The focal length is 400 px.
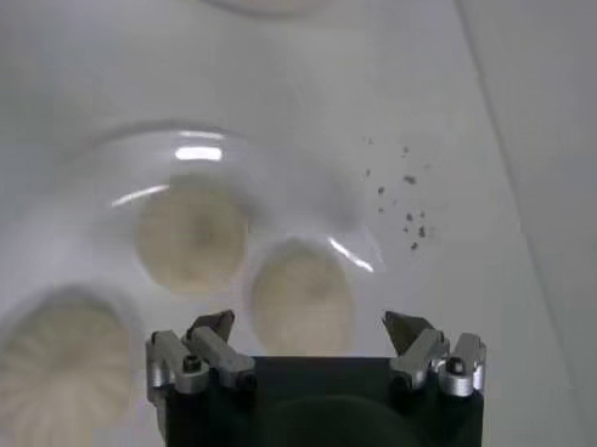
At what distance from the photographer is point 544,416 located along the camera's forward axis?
1.277 feet

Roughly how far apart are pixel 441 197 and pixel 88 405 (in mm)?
348

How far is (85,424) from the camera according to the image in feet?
0.817

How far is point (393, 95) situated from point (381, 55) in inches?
1.79

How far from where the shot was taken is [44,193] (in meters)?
0.254

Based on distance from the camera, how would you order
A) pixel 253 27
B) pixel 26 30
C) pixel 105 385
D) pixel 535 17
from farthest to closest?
pixel 535 17 > pixel 253 27 > pixel 26 30 > pixel 105 385

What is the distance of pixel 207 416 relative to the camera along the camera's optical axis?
132 mm

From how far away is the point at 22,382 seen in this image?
240 millimetres

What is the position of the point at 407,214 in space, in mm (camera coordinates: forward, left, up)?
(382, -104, 9)

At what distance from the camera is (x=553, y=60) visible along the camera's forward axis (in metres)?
0.428

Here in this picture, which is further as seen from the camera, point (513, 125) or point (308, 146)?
point (513, 125)

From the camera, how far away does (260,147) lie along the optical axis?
1.032ft

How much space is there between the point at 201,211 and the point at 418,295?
209mm

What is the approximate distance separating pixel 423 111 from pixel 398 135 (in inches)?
1.89

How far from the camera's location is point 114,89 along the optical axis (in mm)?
305

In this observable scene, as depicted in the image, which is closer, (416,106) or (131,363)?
(131,363)

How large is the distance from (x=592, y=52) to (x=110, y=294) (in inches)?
19.14

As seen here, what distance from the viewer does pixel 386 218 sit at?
0.371 meters

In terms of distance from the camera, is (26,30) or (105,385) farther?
(26,30)

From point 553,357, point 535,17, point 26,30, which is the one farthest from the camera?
point 535,17

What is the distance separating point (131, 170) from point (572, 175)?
42.7 cm

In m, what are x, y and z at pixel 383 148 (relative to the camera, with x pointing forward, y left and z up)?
(0.389, -0.082, 0.073)

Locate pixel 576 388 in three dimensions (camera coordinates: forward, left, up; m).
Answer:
(0.412, -0.288, -0.170)
